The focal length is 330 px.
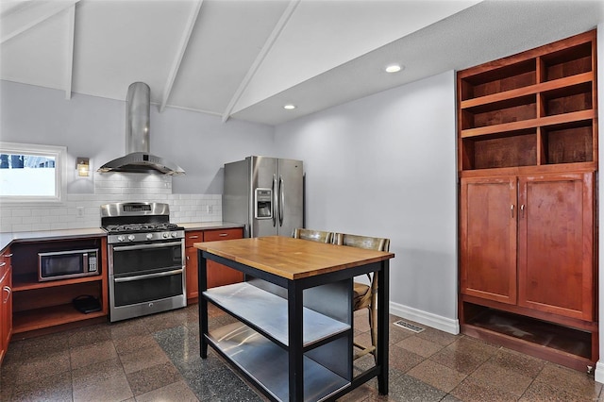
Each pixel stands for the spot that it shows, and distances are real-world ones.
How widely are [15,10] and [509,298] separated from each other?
4.86 metres

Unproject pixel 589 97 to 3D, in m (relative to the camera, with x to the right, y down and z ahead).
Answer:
(2.32, -0.83, 2.69)

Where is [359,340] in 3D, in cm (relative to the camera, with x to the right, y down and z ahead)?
(51, 125, 297)

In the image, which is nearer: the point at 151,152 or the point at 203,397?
the point at 203,397

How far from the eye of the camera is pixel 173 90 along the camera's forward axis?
421 cm

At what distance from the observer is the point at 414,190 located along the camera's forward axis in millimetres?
3451

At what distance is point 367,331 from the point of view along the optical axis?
3.16 m

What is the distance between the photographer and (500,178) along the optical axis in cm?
288

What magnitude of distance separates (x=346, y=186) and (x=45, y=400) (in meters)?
3.35

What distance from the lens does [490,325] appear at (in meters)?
3.09

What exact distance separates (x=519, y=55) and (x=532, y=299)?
6.66 ft

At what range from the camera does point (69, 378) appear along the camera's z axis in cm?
234

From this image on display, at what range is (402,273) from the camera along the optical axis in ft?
11.7

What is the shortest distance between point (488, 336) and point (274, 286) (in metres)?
1.97

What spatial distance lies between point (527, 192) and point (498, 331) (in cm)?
125

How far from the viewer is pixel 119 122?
4.16 meters

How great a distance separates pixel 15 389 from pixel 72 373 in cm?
31

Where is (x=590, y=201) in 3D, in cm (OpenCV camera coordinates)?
(209, 0, 241)

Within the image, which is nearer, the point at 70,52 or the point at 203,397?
the point at 203,397

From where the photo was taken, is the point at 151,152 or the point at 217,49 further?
the point at 151,152

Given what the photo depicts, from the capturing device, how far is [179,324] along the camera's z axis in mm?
3359

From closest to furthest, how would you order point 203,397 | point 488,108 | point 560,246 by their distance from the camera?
point 203,397 < point 560,246 < point 488,108

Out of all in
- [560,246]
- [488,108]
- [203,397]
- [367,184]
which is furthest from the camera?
[367,184]
